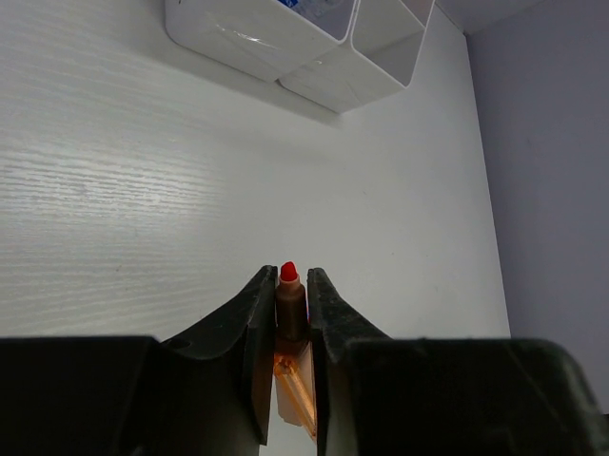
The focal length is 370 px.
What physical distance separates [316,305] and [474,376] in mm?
68

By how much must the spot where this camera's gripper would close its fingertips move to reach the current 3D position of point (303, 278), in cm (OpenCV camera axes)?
(0.3, 1.9, 13.9)

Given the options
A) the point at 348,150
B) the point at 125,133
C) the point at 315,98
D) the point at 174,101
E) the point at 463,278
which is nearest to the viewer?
the point at 125,133

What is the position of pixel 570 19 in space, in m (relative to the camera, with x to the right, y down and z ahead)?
(0.470, -0.383, 0.659)

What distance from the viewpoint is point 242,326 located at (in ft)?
0.281

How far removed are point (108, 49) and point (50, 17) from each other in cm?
2.7

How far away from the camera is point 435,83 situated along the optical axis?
559mm

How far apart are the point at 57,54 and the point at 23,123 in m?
0.041

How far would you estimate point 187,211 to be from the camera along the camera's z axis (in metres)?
0.223

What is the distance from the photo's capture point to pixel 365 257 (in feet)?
1.167

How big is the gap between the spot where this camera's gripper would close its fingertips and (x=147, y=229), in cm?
9.9

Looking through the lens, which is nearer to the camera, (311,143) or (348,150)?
(311,143)

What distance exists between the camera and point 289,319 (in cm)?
11.7

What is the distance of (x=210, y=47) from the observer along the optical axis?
235 mm

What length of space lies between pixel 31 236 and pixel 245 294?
0.118m

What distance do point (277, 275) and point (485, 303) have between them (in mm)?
559

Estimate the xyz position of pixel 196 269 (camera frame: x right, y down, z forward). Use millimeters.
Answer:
(-66, 21, 221)

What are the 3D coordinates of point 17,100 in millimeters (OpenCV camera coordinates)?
(-131, -60, 166)

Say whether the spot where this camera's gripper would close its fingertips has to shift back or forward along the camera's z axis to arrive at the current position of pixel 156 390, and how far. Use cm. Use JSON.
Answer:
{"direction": "back", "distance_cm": 11.6}

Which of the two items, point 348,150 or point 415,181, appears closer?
point 348,150

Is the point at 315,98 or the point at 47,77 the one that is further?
the point at 315,98

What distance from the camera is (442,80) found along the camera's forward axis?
0.583 meters

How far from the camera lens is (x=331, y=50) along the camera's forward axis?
9.81 inches

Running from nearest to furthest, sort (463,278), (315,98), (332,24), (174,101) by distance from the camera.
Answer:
(174,101)
(332,24)
(315,98)
(463,278)

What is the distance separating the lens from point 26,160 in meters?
0.166

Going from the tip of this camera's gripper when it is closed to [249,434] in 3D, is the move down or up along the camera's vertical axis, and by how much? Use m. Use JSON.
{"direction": "down", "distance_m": 0.024}

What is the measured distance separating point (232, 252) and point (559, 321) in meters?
0.678
